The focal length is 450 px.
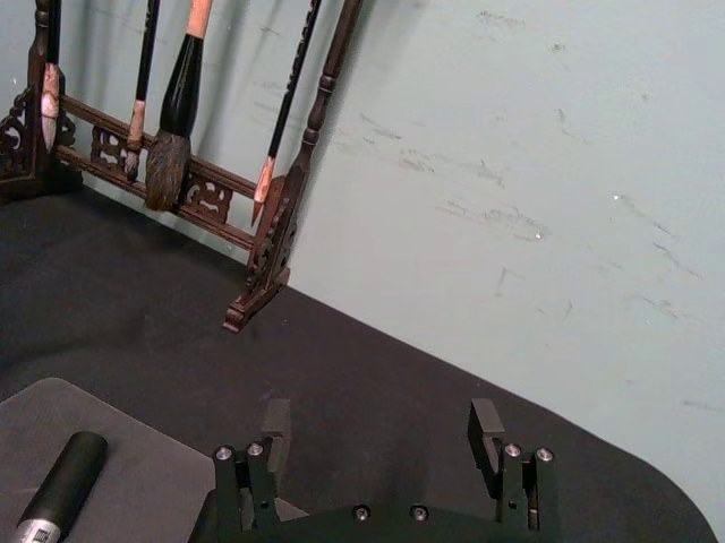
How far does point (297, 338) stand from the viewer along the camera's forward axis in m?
0.38

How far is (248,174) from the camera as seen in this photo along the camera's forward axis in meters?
0.42

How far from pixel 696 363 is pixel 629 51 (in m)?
0.25

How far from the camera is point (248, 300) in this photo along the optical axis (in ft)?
1.22

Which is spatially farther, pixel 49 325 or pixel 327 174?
pixel 327 174

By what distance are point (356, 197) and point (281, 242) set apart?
0.262ft

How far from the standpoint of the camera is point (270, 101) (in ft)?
1.30

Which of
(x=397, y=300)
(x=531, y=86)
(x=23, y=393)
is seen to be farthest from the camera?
(x=397, y=300)

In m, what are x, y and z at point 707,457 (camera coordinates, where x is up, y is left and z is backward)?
(-0.164, -0.305, -0.389)

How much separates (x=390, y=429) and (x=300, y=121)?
0.27 m

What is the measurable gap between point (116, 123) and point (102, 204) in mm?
114

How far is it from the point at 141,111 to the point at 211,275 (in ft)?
0.50

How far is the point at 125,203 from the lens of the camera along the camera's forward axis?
476mm

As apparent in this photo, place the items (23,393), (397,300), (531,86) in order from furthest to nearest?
1. (397,300)
2. (531,86)
3. (23,393)

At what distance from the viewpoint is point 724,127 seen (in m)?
0.31

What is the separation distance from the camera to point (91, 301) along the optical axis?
0.34 meters

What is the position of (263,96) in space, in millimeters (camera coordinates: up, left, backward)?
(156, 86, -395)

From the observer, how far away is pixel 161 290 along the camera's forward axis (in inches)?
14.84

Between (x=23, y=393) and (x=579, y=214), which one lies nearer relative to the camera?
(x=23, y=393)

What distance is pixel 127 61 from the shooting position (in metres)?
0.43

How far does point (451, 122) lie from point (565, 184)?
0.10 meters

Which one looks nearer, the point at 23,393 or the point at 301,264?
the point at 23,393

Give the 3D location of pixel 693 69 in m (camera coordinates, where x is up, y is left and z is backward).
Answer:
(0.138, -0.227, -0.301)
